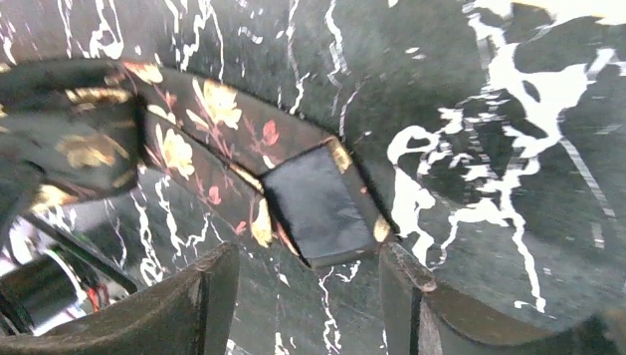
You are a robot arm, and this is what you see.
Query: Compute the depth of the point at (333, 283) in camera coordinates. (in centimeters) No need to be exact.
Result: 23 cm
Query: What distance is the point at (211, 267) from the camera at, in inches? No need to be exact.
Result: 5 in
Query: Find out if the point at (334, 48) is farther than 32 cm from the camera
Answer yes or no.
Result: No
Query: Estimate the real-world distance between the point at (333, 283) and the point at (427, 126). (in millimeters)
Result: 108 mm
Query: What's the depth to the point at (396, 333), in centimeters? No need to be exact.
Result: 11 cm
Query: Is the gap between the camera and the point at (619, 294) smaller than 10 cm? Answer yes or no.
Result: No
